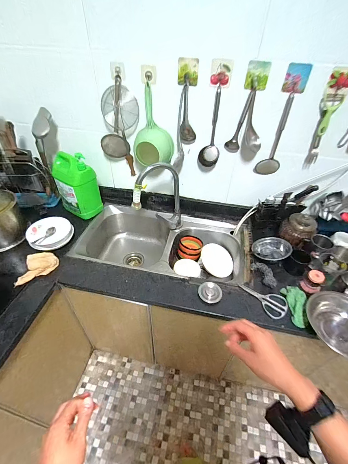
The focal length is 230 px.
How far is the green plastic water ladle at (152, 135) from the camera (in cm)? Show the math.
Edges: (149, 82), (148, 166)
Actual size ~ 34.6 cm
Apparent size = sqrt((149 - 148)**2 + (166 - 82)**2) = 84 px
Depth = focal length * actual size / apparent size = 230 * 34.6 / 84 = 94.7 cm
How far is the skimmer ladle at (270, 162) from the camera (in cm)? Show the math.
Edges: (294, 94), (256, 173)
Actual size ~ 34.6 cm
Apparent size = sqrt((294 - 256)**2 + (173 - 94)**2) = 88 px
Depth = focal length * actual size / apparent size = 230 * 34.6 / 88 = 90.4 cm
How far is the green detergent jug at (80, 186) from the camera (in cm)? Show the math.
Edges: (63, 151), (88, 220)
Actual size ~ 34.7 cm
Apparent size = sqrt((88 - 63)**2 + (220 - 151)**2) = 73 px
Depth = focal length * actual size / apparent size = 230 * 34.7 / 73 = 109.3 cm
